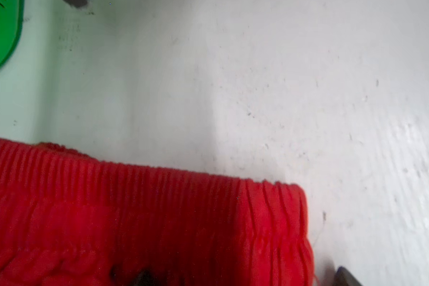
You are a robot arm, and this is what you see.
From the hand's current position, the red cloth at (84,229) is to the left.
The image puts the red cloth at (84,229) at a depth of 3.7 in.
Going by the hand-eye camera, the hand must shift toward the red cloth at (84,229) up.
